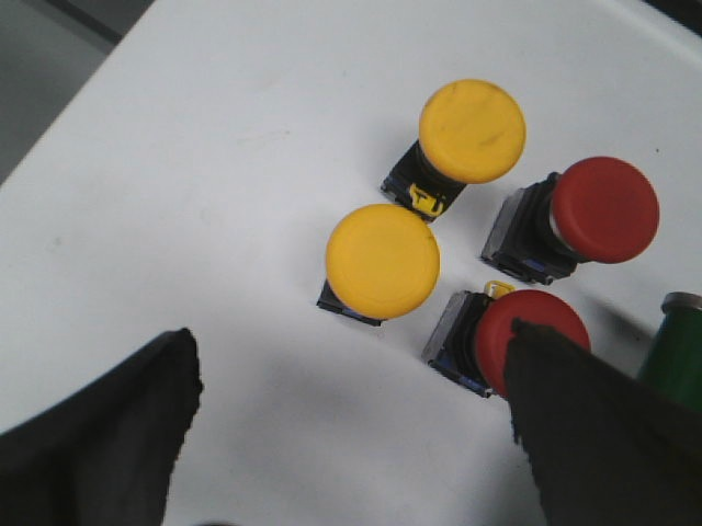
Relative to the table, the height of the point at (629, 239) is 0.075 meters.
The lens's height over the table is 0.248 meters.
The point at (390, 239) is 0.076 meters above the table.
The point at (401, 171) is 0.034 meters above the table.
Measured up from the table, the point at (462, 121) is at 0.076 meters.
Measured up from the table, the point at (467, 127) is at 0.076 meters.
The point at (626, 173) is 0.075 meters above the table.
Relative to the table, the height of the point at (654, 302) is 0.000 meters.
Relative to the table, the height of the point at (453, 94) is 0.075 meters.
